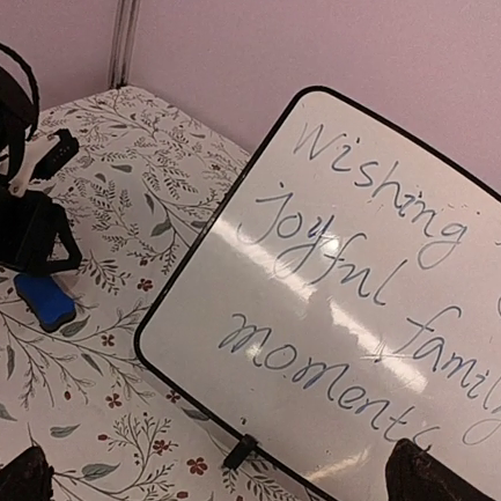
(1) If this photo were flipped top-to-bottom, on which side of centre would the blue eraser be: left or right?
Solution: left
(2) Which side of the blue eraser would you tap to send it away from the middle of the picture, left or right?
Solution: right
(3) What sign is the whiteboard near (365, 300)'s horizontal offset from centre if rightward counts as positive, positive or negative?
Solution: positive
